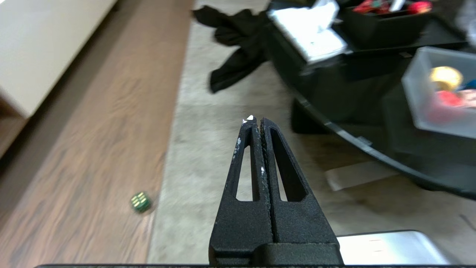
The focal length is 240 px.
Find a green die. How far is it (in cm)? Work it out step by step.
Location: (140, 202)
Opposite edges: (135, 194), (146, 210)
Span in the image = sqrt((146 - 135)^2 + (210 - 194)^2) = 19 px
True span: about 6.2 cm
Depth = focal length * true span / span in the image = 240 * 6.2 / 19 = 78.3 cm
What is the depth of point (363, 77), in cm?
54.9
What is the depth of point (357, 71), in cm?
55.8
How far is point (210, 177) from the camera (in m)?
0.85
